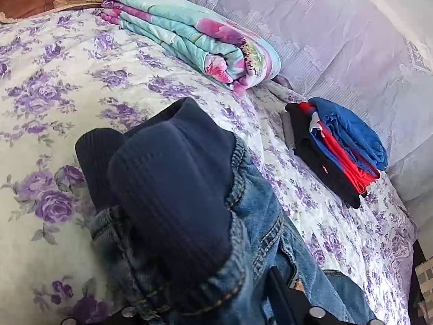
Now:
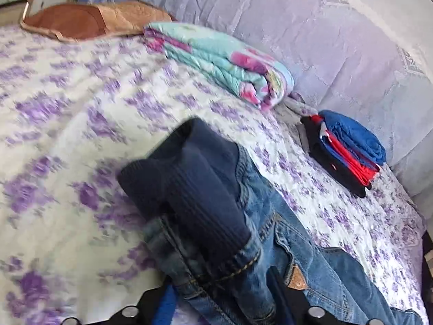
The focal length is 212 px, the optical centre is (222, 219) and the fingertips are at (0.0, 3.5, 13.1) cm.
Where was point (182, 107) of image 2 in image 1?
[98, 87]
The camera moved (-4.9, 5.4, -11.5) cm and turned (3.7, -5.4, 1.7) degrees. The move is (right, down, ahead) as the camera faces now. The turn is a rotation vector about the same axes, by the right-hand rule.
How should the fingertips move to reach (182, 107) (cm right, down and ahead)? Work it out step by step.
In image 1: (98, 87)
Lens distortion: too large to triangulate
Depth ≈ 27.7 cm
Right of the camera ≈ -5.9 cm
Down from the camera ≈ -16.5 cm
From the fingertips = (right, down, depth) − fingertips = (-5.9, -16.5, 27.7) − (0.0, 3.5, 13.1) = (-5.9, -20.0, 14.6) cm
If I closed now, would that point be between the fingertips? no
